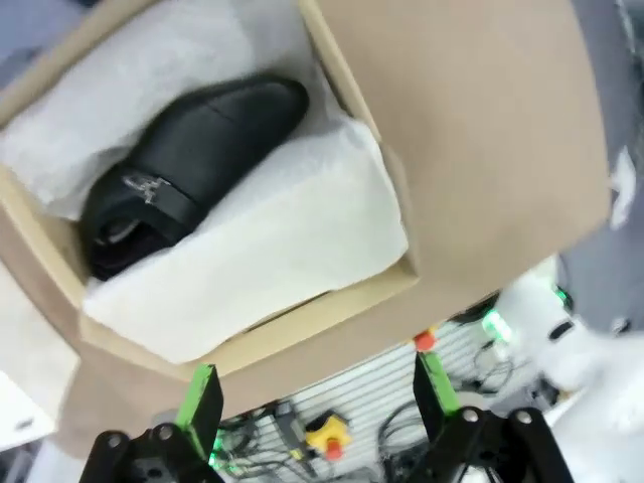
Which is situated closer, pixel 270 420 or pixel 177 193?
pixel 177 193

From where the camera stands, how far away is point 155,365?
0.415 m

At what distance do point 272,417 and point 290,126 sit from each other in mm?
621

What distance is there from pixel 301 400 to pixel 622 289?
242.1 centimetres

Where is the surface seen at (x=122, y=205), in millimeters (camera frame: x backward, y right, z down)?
(-294, -178, -41)

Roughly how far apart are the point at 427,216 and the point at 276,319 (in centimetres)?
24.1

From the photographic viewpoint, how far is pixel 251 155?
1.056 ft

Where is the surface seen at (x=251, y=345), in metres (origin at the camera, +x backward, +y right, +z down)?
(-0.479, -0.094, 0.128)

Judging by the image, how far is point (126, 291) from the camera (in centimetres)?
31.5

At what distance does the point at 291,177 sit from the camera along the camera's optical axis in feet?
0.965

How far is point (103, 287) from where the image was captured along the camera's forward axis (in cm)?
31.3

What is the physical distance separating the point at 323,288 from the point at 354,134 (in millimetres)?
209

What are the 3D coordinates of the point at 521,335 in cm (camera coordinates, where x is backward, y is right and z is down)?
(-61.3, 38.3, 16.1)

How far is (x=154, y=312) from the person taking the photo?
357mm

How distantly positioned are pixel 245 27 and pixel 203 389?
293mm

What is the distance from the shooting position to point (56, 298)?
426 mm

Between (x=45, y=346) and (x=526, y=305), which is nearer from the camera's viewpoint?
(x=45, y=346)

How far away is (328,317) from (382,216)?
0.571 feet

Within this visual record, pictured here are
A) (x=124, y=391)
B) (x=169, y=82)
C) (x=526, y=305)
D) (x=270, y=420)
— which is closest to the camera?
(x=169, y=82)

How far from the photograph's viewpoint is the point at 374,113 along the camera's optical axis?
15.60 inches

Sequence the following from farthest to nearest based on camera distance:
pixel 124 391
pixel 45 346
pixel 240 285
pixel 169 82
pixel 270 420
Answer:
1. pixel 270 420
2. pixel 124 391
3. pixel 45 346
4. pixel 240 285
5. pixel 169 82

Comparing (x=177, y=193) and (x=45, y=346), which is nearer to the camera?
(x=177, y=193)

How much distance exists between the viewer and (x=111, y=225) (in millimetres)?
350
